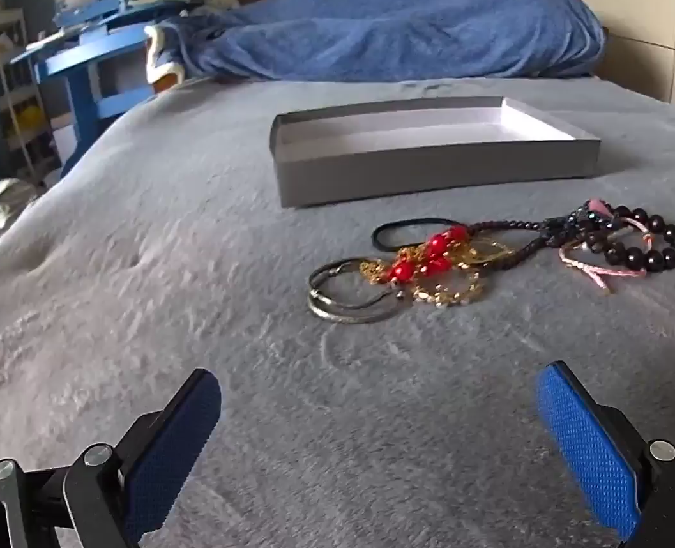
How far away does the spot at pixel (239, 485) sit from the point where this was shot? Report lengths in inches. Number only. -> 4.6
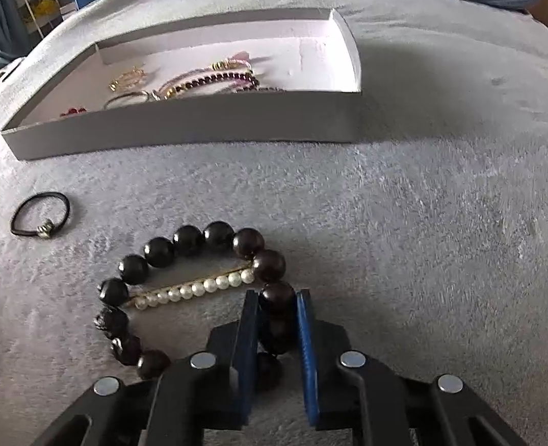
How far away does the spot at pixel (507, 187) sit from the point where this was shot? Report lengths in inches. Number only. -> 6.1
